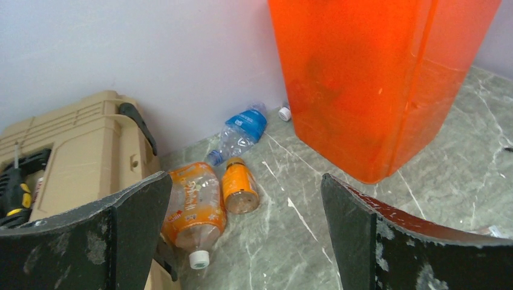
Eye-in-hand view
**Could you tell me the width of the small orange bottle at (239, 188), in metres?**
0.060 metres

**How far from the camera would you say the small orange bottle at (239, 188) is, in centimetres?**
46.4 centimetres

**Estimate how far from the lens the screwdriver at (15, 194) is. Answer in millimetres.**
323 millimetres

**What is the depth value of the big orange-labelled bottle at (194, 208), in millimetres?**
439 millimetres

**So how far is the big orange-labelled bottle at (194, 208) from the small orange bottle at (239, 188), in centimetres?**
8.4 centimetres

